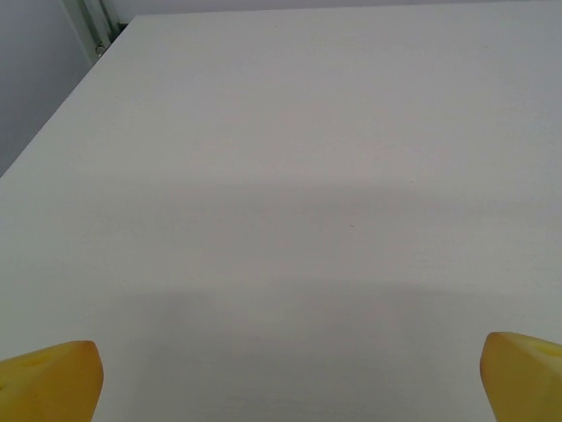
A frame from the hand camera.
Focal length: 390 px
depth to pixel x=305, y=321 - 18.4 centimeters.
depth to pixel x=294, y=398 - 16.1 centimeters.
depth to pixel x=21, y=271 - 21.0 centimeters.
